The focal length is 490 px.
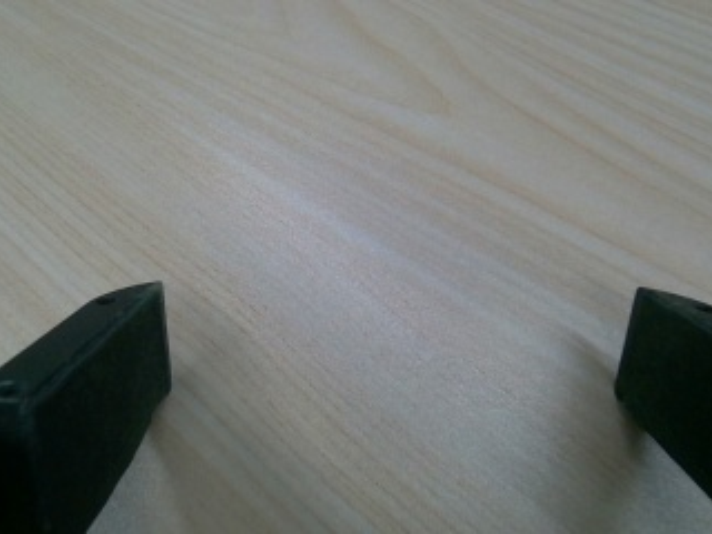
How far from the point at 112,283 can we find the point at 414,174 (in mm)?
77

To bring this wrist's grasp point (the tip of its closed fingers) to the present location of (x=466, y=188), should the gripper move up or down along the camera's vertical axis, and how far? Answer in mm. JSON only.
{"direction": "up", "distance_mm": 26}

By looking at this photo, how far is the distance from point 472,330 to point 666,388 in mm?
38

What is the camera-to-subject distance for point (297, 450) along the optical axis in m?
0.09

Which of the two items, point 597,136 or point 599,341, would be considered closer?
point 599,341

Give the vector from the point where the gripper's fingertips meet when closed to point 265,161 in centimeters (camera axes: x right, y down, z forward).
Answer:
(-3.0, -3.4, 1.3)

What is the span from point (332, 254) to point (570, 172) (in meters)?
0.07

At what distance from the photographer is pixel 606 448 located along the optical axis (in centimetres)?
9.5

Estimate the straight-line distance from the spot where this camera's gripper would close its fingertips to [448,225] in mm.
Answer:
24

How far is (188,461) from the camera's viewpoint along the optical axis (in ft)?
0.30

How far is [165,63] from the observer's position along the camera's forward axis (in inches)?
5.57

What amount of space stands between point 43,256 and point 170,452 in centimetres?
5.7

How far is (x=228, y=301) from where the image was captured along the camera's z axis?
0.11m

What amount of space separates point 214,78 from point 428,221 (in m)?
0.08

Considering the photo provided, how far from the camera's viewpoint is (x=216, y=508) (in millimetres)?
88

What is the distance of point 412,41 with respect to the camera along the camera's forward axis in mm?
147

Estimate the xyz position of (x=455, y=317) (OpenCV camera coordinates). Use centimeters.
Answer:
(2.2, 1.1, 10.7)

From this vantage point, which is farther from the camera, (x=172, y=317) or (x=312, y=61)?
(x=312, y=61)

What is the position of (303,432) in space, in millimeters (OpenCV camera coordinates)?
(-10, 33, 95)

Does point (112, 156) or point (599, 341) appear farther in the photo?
point (112, 156)

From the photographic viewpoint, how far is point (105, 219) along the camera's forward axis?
0.12 meters

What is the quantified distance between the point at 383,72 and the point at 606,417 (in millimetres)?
106

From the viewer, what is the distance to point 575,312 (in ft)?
0.35

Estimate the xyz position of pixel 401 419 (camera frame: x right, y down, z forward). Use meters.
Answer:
(0.009, 0.030, 0.097)

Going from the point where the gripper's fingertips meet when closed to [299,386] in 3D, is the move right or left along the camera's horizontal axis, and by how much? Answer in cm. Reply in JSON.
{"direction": "left", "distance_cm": 1.8}
